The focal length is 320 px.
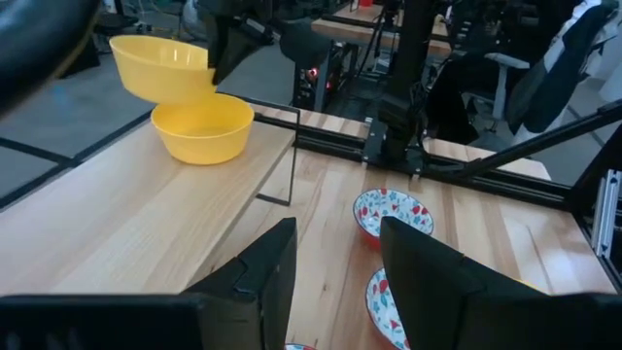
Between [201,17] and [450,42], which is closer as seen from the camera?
[201,17]

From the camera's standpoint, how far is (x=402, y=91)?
0.55 m

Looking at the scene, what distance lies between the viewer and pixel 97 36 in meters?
3.37

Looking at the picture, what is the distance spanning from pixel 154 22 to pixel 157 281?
14.820ft

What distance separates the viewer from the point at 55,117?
220.1cm

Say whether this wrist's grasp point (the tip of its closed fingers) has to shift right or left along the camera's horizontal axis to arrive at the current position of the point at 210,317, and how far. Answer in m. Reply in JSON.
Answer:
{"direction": "left", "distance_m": 0.022}

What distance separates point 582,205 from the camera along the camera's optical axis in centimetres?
59.7

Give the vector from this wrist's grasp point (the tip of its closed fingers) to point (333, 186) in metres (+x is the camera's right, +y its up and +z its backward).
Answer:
(0.030, 0.004, -0.497)

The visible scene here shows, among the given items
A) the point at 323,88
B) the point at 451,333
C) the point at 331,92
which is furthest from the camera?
the point at 331,92

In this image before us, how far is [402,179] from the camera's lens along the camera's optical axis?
64.6 centimetres

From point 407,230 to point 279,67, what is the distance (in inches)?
143.31

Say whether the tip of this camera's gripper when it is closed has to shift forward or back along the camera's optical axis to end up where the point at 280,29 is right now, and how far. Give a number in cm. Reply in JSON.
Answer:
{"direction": "forward", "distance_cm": 18.1}

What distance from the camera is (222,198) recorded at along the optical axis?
0.33 m

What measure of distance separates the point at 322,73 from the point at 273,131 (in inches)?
79.86

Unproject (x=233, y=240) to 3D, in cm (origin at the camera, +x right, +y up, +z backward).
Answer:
(-12.0, -9.4, -47.5)

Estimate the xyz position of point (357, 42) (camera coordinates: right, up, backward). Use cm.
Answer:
(25.7, 79.2, -182.9)

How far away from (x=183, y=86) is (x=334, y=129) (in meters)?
0.50

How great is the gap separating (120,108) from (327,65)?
1.61 metres

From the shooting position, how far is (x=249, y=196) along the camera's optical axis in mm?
337

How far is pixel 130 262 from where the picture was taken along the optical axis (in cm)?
25.6

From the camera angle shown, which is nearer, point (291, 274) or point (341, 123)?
point (291, 274)

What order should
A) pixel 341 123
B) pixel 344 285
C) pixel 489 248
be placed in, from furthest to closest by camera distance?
pixel 341 123 > pixel 489 248 > pixel 344 285

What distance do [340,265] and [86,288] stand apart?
31.1 centimetres

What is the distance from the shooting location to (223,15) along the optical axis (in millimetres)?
298

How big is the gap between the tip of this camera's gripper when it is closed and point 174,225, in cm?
23.3

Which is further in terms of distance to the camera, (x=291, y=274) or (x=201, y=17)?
(x=201, y=17)

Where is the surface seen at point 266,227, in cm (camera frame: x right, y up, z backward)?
(-7.4, -7.8, -50.5)
